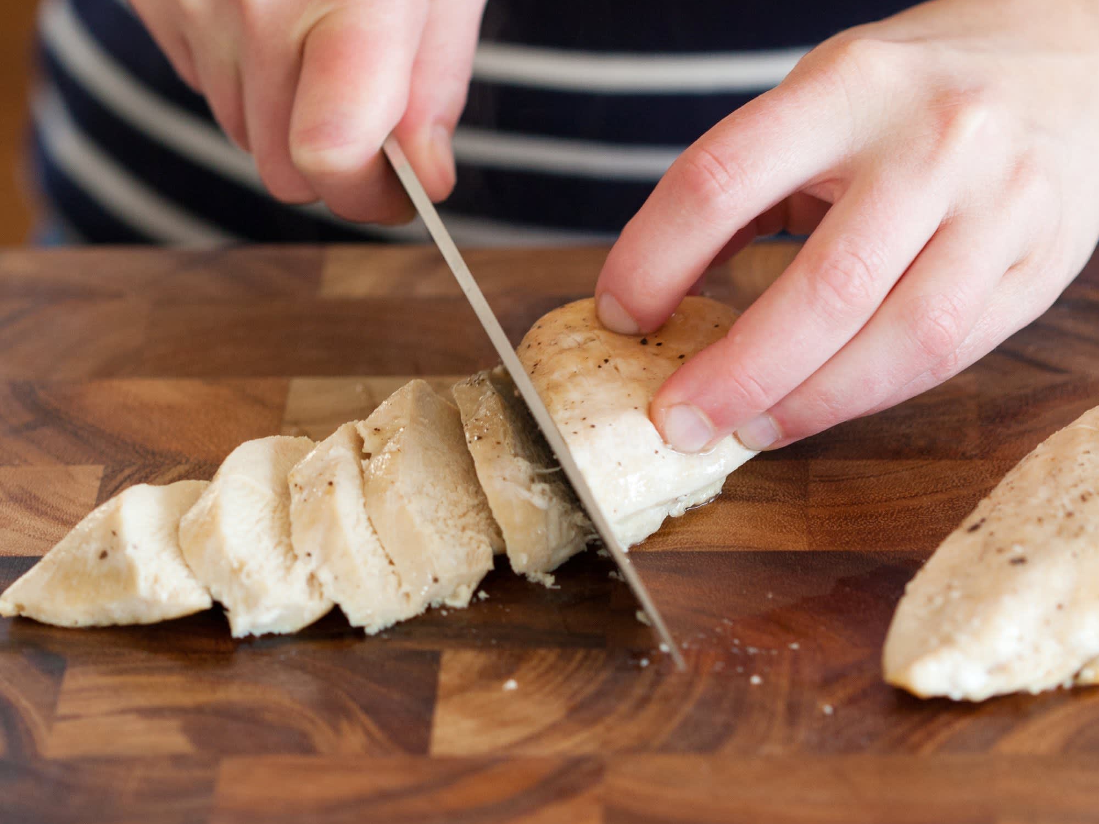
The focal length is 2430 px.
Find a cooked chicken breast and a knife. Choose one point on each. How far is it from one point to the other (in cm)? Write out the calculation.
Cooked chicken breast: at (618, 410), depth ≈ 66.1 cm
Knife: at (527, 390), depth ≈ 64.8 cm
Difference across the image ≈ 2.5 cm
Depth difference = 66.1 − 64.8 = 1.3 cm
Straight-line distance = √(difference across the image² + depth difference²) = √(2.5² + 1.3²) = 2.8 cm
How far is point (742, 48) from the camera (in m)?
0.822
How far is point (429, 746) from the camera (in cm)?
61.6
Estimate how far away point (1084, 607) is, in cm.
61.9
